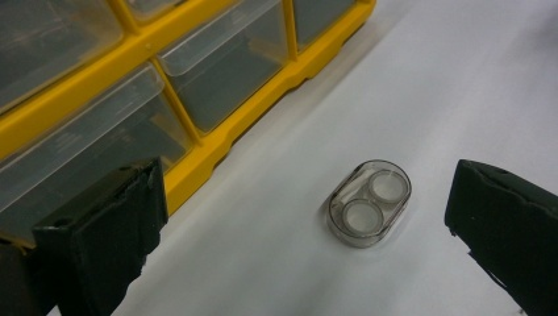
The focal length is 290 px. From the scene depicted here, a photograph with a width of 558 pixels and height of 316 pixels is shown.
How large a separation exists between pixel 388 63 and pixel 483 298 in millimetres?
216

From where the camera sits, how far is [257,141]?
0.828 feet

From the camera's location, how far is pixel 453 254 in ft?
0.59

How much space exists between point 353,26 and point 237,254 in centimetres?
25.8

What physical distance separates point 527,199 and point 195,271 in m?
0.18

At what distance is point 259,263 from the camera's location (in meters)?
0.19

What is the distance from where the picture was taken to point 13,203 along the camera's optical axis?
13.9cm

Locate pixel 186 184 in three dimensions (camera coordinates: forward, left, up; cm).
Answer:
(21.8, 7.1, -2.0)

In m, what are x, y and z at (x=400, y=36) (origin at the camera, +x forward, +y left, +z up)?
(0.311, -0.133, 0.134)

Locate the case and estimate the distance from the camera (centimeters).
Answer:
(370, 202), 18.9 centimeters

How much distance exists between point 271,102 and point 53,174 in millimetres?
169

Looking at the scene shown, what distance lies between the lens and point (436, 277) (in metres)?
0.17

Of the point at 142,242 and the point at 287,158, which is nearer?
the point at 142,242

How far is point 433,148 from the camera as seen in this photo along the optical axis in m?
0.23

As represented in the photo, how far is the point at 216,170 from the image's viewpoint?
0.24 meters

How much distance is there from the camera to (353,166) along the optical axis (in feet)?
0.74

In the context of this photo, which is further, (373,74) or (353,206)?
(373,74)
